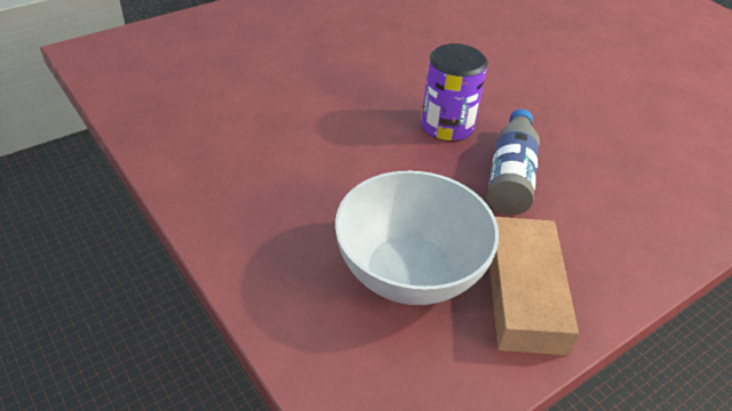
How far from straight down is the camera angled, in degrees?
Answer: About 46 deg
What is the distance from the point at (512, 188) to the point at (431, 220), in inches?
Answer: About 4.1 inches
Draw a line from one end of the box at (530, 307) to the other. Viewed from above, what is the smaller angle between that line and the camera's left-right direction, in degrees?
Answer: About 87 deg
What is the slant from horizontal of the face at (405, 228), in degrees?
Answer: About 47 deg
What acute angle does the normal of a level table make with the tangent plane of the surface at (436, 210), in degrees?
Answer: About 31 deg
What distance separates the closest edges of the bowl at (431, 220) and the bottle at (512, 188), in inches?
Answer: About 2.2 inches
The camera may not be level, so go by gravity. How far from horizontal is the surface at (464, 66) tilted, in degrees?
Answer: About 2 deg
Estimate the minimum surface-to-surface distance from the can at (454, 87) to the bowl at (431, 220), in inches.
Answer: About 5.8 inches
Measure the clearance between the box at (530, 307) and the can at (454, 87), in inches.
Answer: About 6.9 inches
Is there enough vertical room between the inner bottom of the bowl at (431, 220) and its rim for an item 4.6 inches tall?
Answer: No
